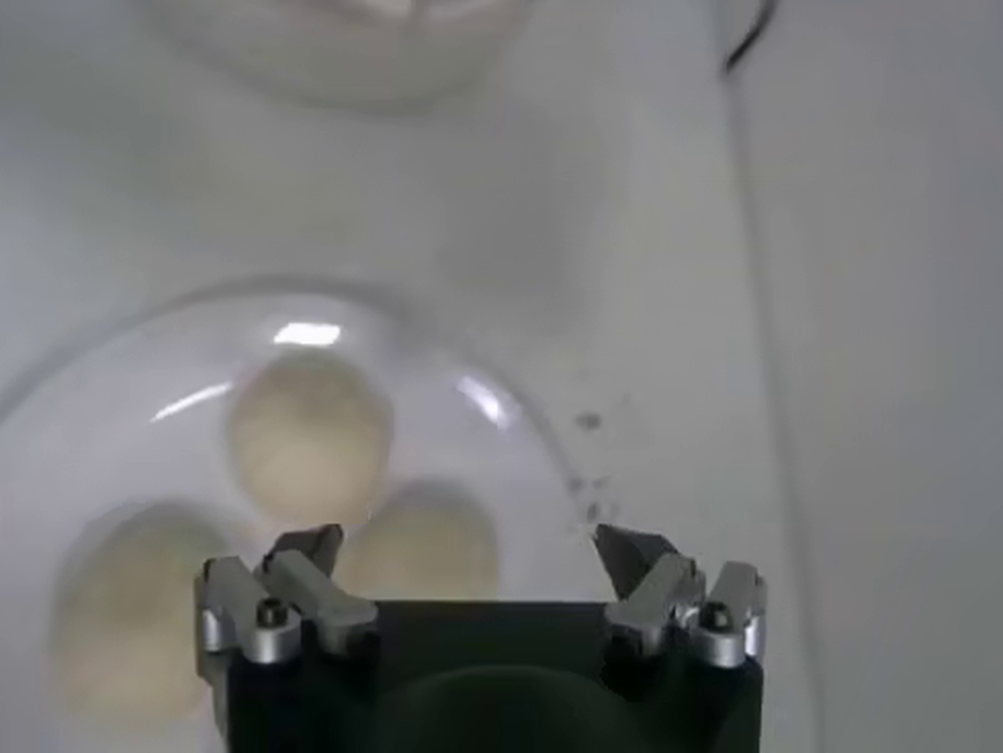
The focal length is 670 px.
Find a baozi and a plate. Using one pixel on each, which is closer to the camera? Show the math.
Baozi: at (310, 432), depth ≈ 34.1 cm
Plate: at (3, 451), depth ≈ 30.5 cm
Compare the depths: 30.5 < 34.1
Closer: plate
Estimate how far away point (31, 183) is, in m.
0.335
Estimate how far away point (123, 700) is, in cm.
29.9
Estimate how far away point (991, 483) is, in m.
0.339
